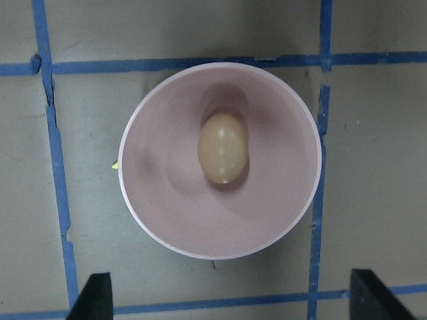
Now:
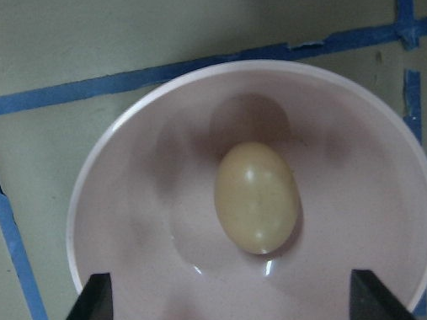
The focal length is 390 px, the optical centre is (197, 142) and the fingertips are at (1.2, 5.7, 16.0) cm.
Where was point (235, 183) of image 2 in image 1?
[212, 137]
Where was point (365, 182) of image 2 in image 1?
[287, 146]
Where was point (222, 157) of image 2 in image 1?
[206, 120]
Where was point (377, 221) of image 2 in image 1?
[290, 170]
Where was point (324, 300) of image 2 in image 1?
[254, 216]
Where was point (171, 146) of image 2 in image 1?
[176, 109]
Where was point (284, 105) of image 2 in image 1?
[247, 94]
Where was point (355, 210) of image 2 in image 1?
[280, 163]
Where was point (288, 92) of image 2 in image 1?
[251, 85]
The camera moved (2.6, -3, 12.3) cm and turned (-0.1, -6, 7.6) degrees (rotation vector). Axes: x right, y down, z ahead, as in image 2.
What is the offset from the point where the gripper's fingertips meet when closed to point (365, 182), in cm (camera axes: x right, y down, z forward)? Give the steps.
Match in image 1: (287, 146)
Lens distortion: small
Without the rotation = (287, 146) rotated by (0.1, 6, -7.6) degrees = (331, 130)
Shift in y = 130 − 182 = -52 px
Pixels from centre = 130 − 142 = -12 px
Depth = (focal length × move down − pixels from centre × move ahead) ÷ shift = (390 × (-3) − (-12) × 12.3) ÷ (-52) = (-1170 − (-147.6)) ÷ (-52) = -1022.4 ÷ (-52) = 19.7 cm
Right of the camera = (x − centre x) × depth ÷ focal length = (365 − 197) × 19.7 ÷ 390 = 8.5 cm
Down from the camera = (y − centre y) × depth ÷ focal length = (182 − 142) × 19.7 ÷ 390 = 2.0 cm
From the fingertips = (right, down, depth) − fingertips = (8.5, 2.0, 19.7) − (1.2, 5.7, 16.0) = (7.3, -3.7, 3.7) cm
Between the fingers? no
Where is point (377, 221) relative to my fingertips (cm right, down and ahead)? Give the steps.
Match in image 1: (290, 170)
Lens distortion: small
Without the rotation = (290, 170) rotated by (0.1, 6, -7.6) degrees = (337, 154)
Shift in y = 154 − 221 = -67 px
Pixels from centre = 154 − 142 = 12 px
Depth = (focal length × move down − pixels from centre × move ahead) ÷ shift = (390 × (-3) − 12 × 12.3) ÷ (-67) = (-1170 − 147.6) ÷ (-67) = -1317.6 ÷ (-67) = 19.7 cm
Right of the camera = (x − centre x) × depth ÷ focal length = (377 − 197) × 19.7 ÷ 390 = 9.1 cm
Down from the camera = (y − centre y) × depth ÷ focal length = (221 − 142) × 19.7 ÷ 390 = 4.0 cm
From the fingertips = (right, down, depth) − fingertips = (9.1, 4.0, 19.7) − (1.2, 5.7, 16.0) = (7.9, -1.7, 3.7) cm
Between the fingers? no
